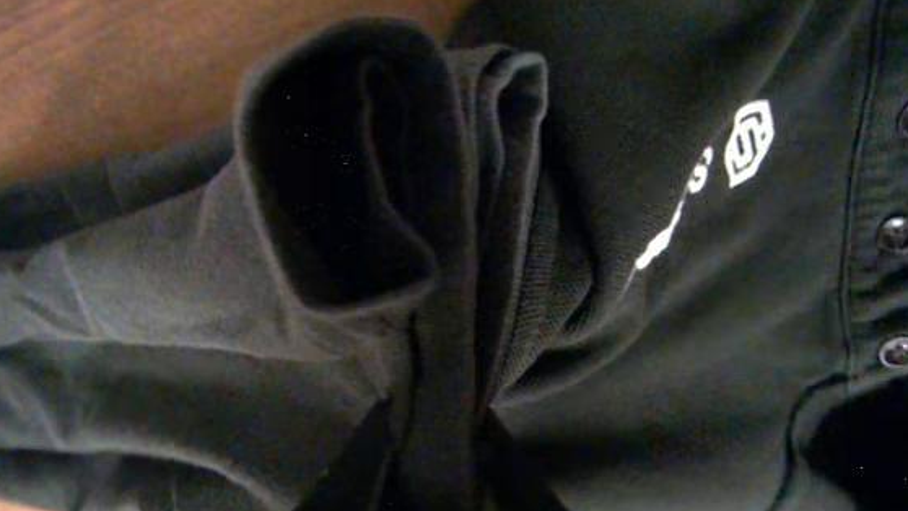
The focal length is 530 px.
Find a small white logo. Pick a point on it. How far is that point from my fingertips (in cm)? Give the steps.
Where the fingertips would meet: at (428, 428), depth: about 9.5 cm
Small white logo: at (750, 139), depth: about 16.6 cm
Ahead = object depth - fingertip depth = 16.6 - 9.5 = 7.1 cm
Right of the fingertips: about 10.2 cm
Down from the fingertips: about -6.5 cm
Distance = sqrt(ahead^2 + right^2 + down^2) = sqrt(7.1^2 + 10.2^2 + (-6.5)^2) = 14.0 cm
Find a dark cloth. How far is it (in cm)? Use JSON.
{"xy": [502, 293], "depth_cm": 11.4}
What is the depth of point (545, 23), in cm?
15.7
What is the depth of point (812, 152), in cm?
17.2
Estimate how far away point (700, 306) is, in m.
0.184
